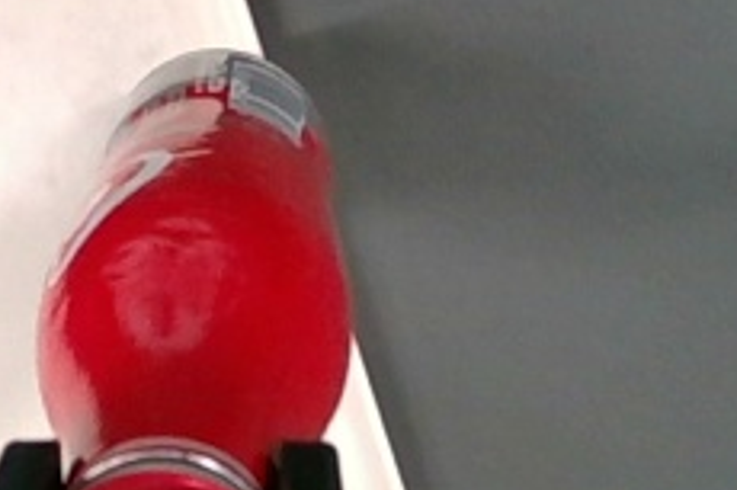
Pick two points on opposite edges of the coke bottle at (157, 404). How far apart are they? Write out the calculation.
Physical span ≈ 4.1 cm
Opposite edges: (45, 403), (337, 406)
Apparent span = √((337 - 45)² + (406 - 403)²) = 292 px
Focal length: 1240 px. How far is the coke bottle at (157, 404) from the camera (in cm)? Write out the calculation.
Depth = focal length × physical span / apparent span = 1240 × 4.1 / 292 = 17.4 cm
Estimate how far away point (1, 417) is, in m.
0.367
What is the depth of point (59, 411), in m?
0.169
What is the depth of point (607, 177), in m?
0.350
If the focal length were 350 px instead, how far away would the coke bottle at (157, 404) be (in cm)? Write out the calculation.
Depth = focal length × physical span / apparent span = 350 × 4.1 / 292 = 4.9 cm
